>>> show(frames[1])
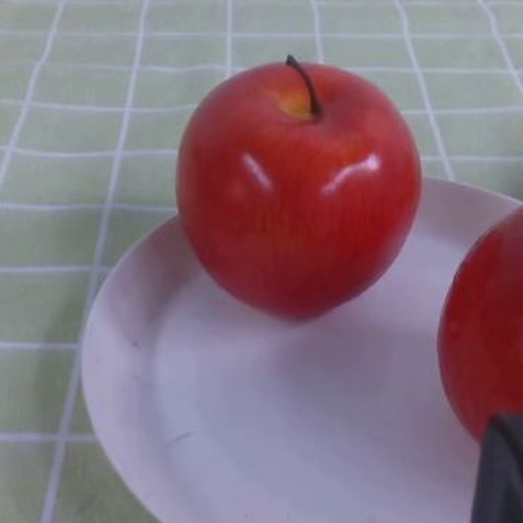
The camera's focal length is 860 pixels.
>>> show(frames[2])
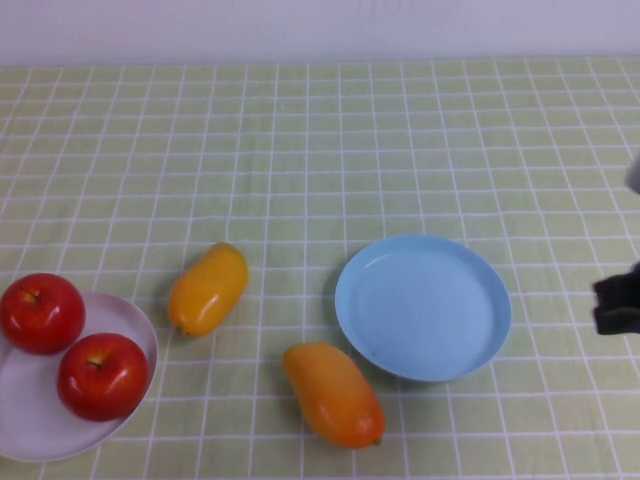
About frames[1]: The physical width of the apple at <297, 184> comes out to 78 mm.
